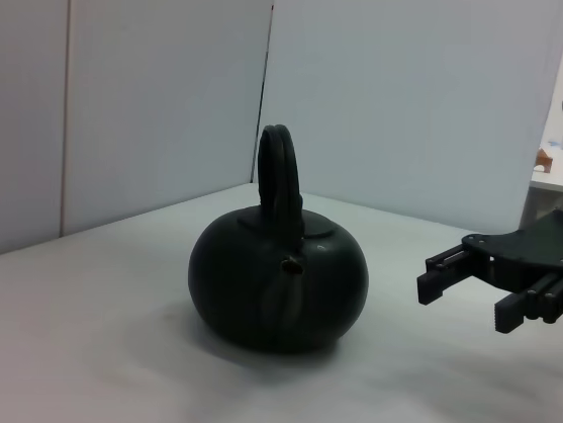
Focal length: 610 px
For this image, determine the depth of the teapot at [277, 277]. Reply in plain English.
In camera coordinates, the teapot at [277, 277] has a depth of 39.3 centimetres.
Estimate the distance between the camera and point [380, 397]. Reply in plain English.
Point [380, 397] appears at a camera distance of 40.0 centimetres.
what depth is point [333, 394] at
Reply in plain English.
Point [333, 394] appears at a camera distance of 39.7 centimetres.
If I drew a straight line from point [188, 356] to the teapot at [277, 277], how long would it be? Reply in plain English.
A straight line from point [188, 356] to the teapot at [277, 277] would be 8.8 centimetres long.
Q: distance between point [207, 207] and point [278, 277]? Reply in plain English.
Going straight from point [207, 207] to point [278, 277] covers 43.4 centimetres.
